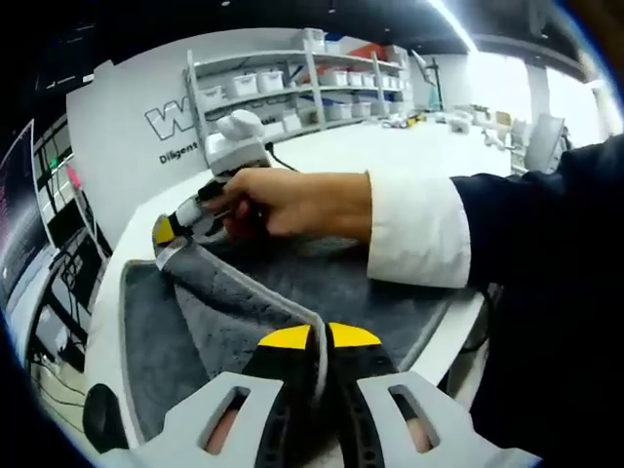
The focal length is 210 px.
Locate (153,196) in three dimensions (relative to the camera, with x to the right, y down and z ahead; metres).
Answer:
(-2.089, -0.469, 2.036)

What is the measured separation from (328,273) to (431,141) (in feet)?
2.59

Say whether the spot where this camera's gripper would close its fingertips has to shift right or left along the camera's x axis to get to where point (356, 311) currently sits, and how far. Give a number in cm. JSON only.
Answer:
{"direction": "right", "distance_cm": 3.7}

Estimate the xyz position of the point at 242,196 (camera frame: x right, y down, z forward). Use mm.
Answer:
(-80, -40, 215)

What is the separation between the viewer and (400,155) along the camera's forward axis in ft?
1.73

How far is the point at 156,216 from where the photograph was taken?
51.0 cm

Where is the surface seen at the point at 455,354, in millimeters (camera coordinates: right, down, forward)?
(103, 89, 105)

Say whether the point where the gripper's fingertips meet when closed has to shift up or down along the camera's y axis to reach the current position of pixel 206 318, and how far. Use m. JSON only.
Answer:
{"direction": "down", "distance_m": 0.030}

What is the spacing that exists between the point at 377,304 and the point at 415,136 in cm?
90.2

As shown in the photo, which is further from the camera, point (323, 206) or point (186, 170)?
point (186, 170)

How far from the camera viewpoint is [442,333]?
0.12 m

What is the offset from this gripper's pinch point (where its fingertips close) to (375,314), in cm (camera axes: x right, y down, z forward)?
(5.2, 1.6, 2.9)

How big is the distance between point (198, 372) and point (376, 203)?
0.656ft

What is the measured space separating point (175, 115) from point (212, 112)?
1.668 feet

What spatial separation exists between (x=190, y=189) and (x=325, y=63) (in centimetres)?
348.3

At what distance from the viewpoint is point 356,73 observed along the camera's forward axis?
2608mm

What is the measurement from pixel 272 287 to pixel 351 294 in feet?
0.26

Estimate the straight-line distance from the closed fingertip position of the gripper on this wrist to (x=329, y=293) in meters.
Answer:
0.06

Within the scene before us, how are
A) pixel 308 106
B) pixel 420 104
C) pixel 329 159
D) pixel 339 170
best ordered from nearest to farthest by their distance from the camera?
pixel 339 170, pixel 329 159, pixel 308 106, pixel 420 104

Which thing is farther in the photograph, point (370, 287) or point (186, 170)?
point (186, 170)

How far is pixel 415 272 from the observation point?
14.7 cm

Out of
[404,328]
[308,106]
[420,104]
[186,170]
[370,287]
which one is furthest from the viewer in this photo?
[420,104]

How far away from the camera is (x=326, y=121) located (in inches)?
118.59

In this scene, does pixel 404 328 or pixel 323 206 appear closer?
pixel 404 328

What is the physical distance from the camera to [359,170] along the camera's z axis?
1.497 feet

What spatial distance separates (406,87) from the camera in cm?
369.3

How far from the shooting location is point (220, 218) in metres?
0.23
